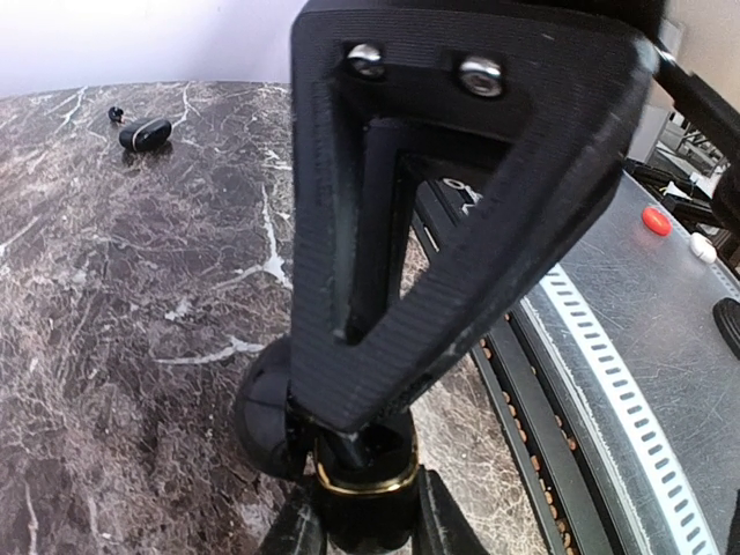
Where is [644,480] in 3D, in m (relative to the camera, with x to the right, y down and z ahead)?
(0.171, 0.121, 0.175)

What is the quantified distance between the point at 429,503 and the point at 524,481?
0.451ft

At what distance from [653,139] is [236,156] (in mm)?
1397

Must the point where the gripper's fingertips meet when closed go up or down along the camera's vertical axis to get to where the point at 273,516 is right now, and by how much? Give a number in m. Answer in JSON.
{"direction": "down", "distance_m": 0.047}

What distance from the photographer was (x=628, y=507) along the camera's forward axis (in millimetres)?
162

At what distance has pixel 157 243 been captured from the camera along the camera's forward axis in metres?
0.250

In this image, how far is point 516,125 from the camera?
0.059m

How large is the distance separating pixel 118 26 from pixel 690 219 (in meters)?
1.018

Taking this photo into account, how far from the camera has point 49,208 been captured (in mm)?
253

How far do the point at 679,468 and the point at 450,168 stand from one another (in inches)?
10.26

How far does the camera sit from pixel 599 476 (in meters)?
0.179

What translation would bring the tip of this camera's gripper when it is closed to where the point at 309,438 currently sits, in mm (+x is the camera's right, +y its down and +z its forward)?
(-13, -21, -15)

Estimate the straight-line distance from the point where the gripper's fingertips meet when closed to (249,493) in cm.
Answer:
8.6

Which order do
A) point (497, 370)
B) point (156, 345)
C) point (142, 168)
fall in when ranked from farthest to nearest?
1. point (142, 168)
2. point (497, 370)
3. point (156, 345)

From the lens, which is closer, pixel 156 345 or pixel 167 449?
pixel 167 449

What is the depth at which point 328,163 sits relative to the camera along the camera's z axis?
0.067 m

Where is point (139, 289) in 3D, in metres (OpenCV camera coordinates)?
(-0.136, 0.006, 0.218)

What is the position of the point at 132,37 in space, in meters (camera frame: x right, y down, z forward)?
(-0.370, -0.391, 0.486)

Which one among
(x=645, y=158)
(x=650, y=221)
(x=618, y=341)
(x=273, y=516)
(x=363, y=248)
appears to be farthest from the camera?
(x=645, y=158)

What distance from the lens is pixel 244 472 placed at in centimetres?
15.7

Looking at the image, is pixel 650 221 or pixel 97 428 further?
pixel 650 221

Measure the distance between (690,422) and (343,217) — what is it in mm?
309

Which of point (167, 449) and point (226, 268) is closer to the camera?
point (167, 449)

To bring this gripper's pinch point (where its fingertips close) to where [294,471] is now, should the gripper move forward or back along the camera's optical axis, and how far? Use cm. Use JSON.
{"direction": "back", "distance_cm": 2.4}

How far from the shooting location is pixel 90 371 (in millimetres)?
171

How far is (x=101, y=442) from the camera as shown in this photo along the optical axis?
0.148 metres

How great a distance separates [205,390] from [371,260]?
0.138 meters
